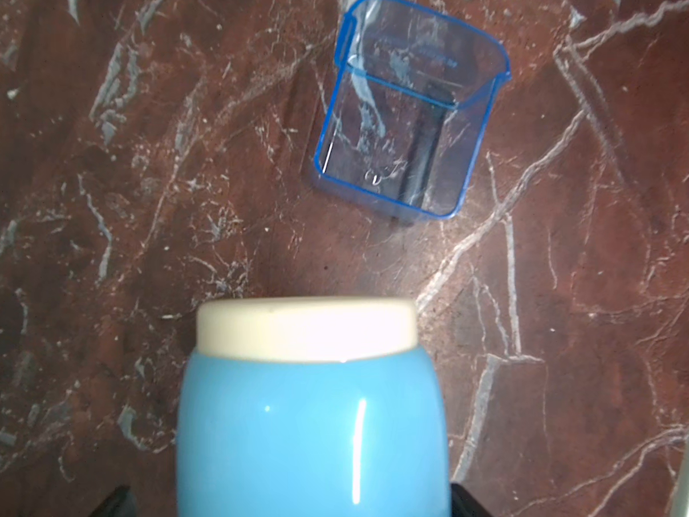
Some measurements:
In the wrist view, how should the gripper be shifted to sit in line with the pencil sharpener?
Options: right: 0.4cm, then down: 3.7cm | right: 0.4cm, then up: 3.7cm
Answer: right: 0.4cm, then up: 3.7cm
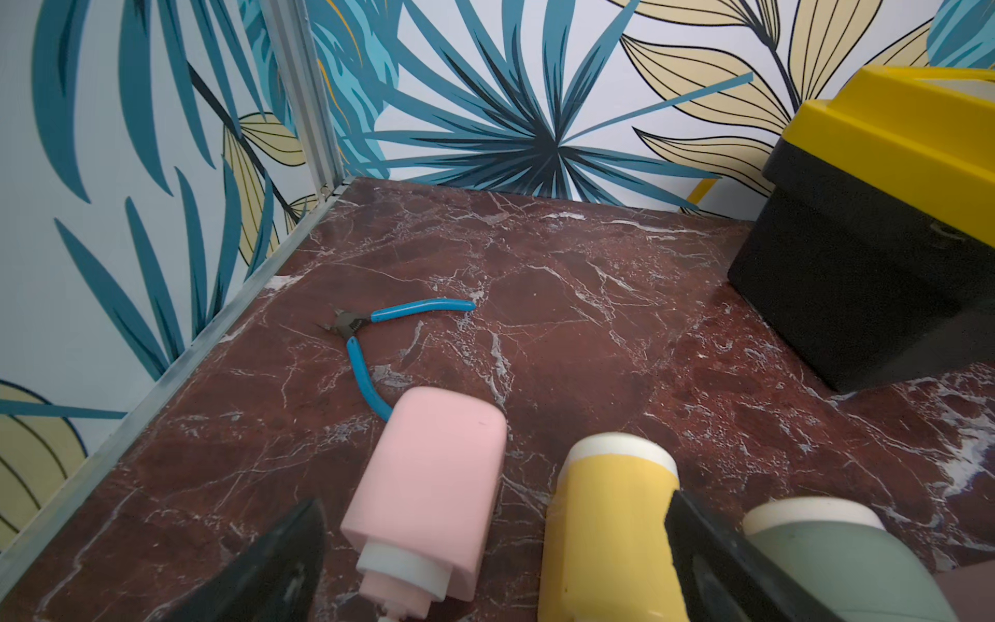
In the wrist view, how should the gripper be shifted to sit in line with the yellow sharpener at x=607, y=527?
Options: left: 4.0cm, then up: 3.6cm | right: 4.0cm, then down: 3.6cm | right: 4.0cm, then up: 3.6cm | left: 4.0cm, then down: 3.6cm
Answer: right: 4.0cm, then down: 3.6cm
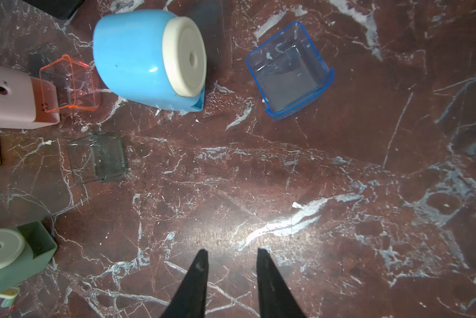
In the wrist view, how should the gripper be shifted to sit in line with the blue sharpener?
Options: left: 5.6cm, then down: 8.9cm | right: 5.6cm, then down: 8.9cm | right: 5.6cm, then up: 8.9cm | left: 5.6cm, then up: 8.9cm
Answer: left: 5.6cm, then up: 8.9cm
